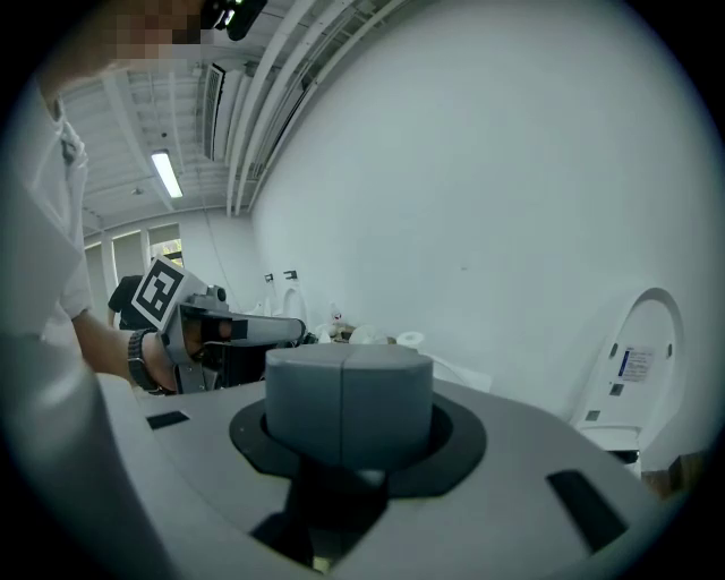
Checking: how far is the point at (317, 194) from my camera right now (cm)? About 120.6 cm.
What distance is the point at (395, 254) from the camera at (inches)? About 32.8 in.
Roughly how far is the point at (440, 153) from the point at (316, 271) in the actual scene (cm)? About 120.4 cm.
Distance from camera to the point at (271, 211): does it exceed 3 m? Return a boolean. False
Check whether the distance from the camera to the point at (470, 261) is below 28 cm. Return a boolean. False
